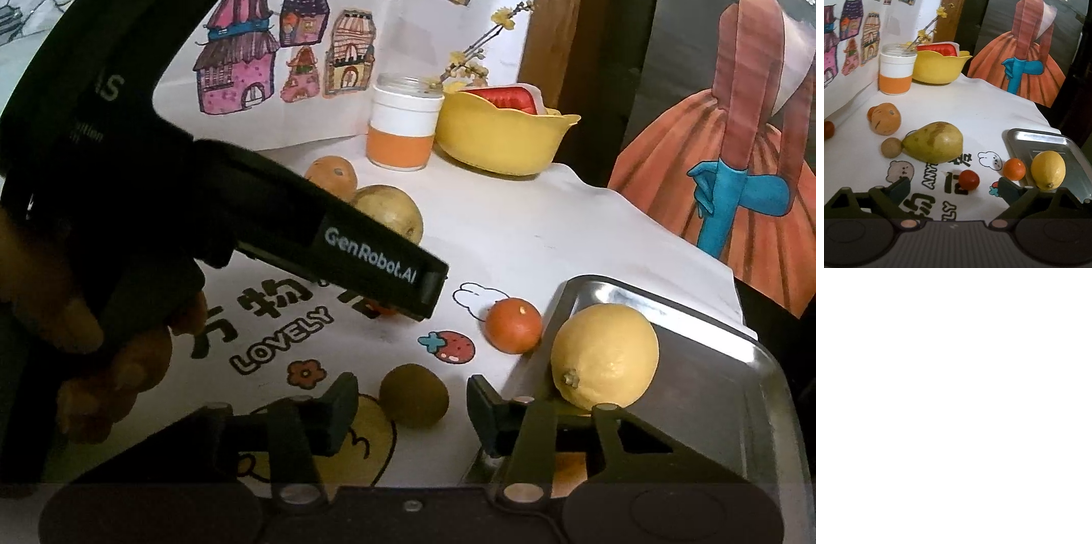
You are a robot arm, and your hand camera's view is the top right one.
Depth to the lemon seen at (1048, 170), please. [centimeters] I'd estimate 17.8 cm.
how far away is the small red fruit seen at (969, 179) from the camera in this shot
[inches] I'd estimate 6.7 in.
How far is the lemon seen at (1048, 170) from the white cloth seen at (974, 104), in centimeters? Roughly 24.4 cm.
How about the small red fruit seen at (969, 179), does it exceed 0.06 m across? Nope
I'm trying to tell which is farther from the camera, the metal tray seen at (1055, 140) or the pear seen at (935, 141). The metal tray is more distant.
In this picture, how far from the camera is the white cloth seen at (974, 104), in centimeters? It's 37.2 cm away.
